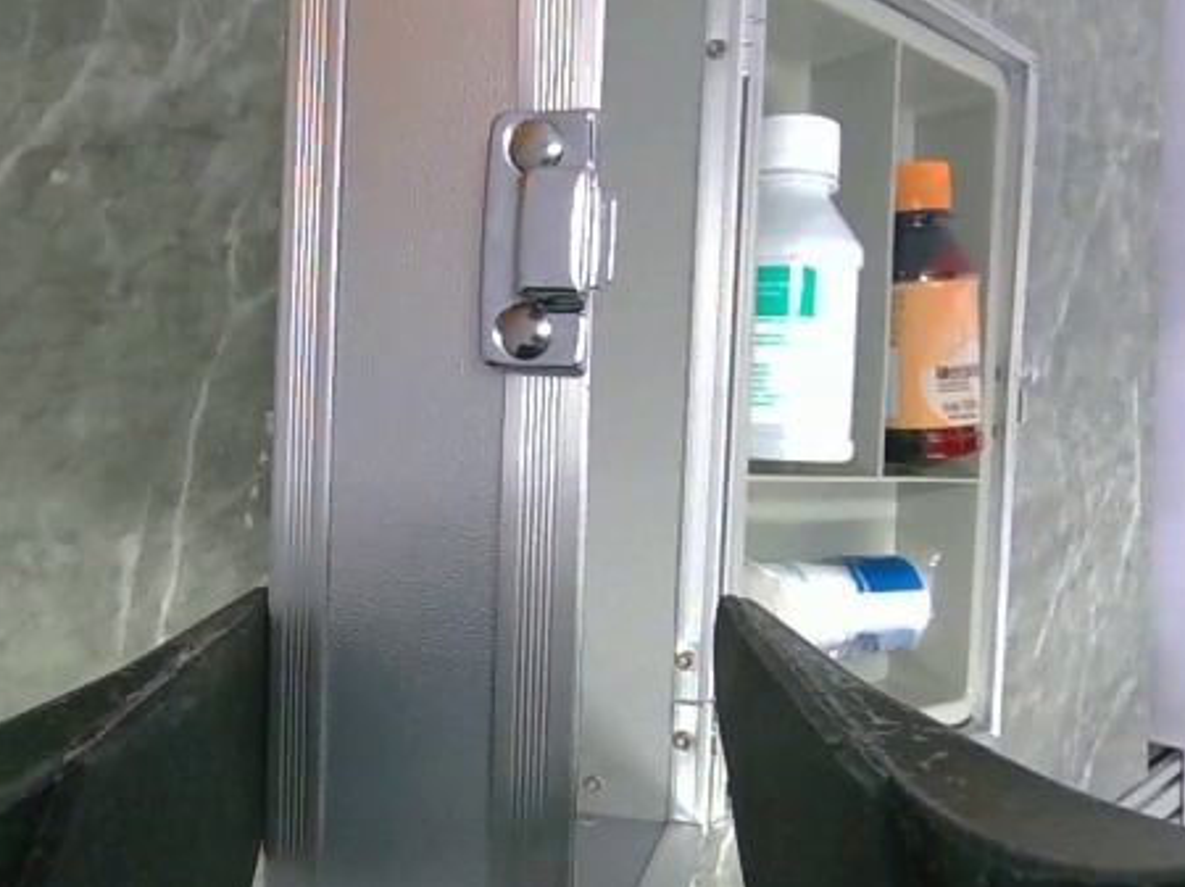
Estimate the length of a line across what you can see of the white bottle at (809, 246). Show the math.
Actual size ~ 9.9 cm
Endpoints: (800, 463), (815, 116)
Size in pixels = sqrt((815 - 800)**2 + (463 - 116)**2) = 347 px
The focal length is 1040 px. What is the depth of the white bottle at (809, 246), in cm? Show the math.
Depth = focal length * actual size / size in pixels = 1040 * 9.9 / 347 = 29.7 cm
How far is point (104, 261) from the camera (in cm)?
28.1
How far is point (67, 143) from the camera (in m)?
0.274
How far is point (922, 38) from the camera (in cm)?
33.2
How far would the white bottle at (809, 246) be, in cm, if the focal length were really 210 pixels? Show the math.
Depth = focal length * actual size / size in pixels = 210 * 9.9 / 347 = 6.0 cm
